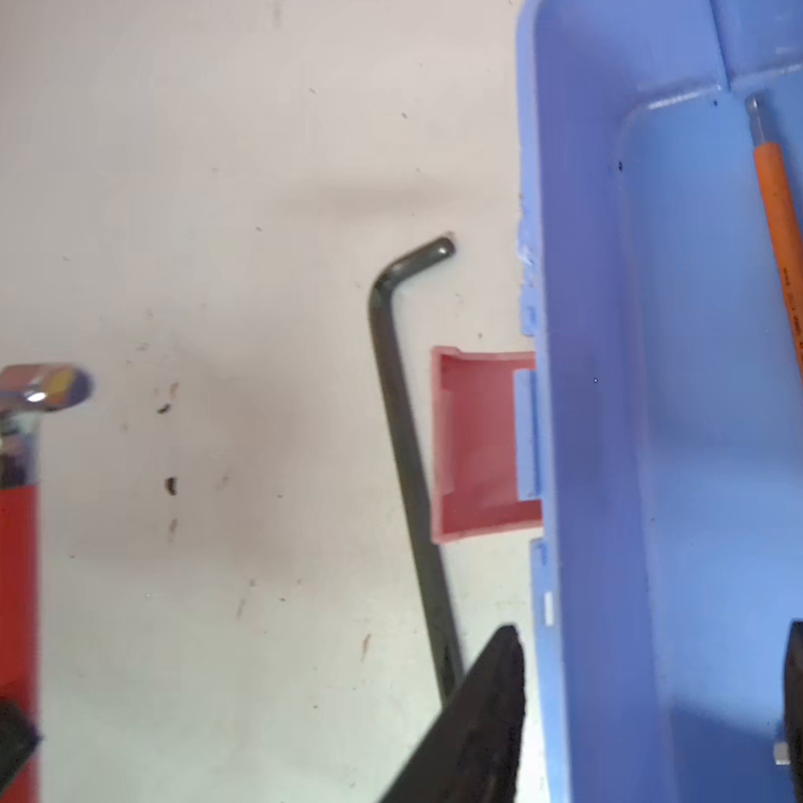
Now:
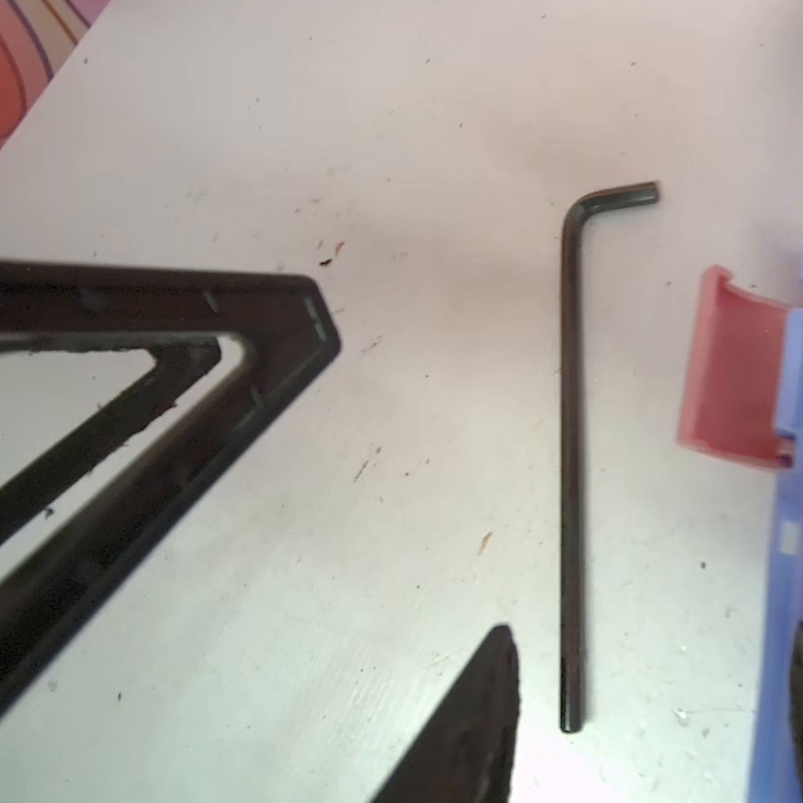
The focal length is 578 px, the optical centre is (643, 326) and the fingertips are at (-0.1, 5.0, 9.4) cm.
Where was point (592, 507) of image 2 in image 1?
[452, 582]
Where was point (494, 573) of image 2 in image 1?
[380, 672]
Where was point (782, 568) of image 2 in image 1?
[546, 639]
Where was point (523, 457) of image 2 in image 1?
[384, 550]
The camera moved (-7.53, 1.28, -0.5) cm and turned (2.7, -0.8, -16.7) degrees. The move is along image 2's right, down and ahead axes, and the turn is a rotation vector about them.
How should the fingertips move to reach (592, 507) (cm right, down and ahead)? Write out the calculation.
In image 1: (452, 582)
Lens distortion: small
With the camera's turn undone = (452, 582) rotated by (-2.7, 0.8, 16.7) degrees = (387, 547)
Parallax in x = 387 − 592 = -205 px
Pixels from centre = 387 − 643 = -256 px
Depth = (focal length × move right − pixels from centre × move ahead) / parallax = (578 × (-7.53) − (-256) × (-0.5)) / (-205) = (-4352.34 − 128) / (-205) = -4480.34 / (-205) = 21.9 cm
Right of the camera ≈ -1.9 cm
Down from the camera ≈ 6.4 cm
From the fingertips = (right, down, depth) − fingertips = (-1.9, 6.4, 21.9) − (-0.1, 5.0, 9.4) = (-1.8, 1.4, 12.5) cm
Between the fingers? no
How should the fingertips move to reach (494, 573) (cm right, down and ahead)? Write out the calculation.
In image 1: (380, 672)
Lens distortion: small
With the camera's turn undone = (380, 672) rotated by (-2.7, 0.8, 16.7) degrees = (289, 615)
Parallax in x = 289 − 494 = -205 px
Pixels from centre = 289 − 643 = -354 px
Depth = (focal length × move right − pixels from centre × move ahead) / parallax = (578 × (-7.53) − (-354) × (-0.5)) / (-205) = (-4352.34 − 177) / (-205) = -4529.34 / (-205) = 22.1 cm
Right of the camera ≈ -5.7 cm
Down from the camera ≈ 8.8 cm
From the fingertips = (right, down, depth) − fingertips = (-5.7, 8.8, 22.1) − (-0.1, 5.0, 9.4) = (-5.6, 3.8, 12.7) cm
Between the fingers? no
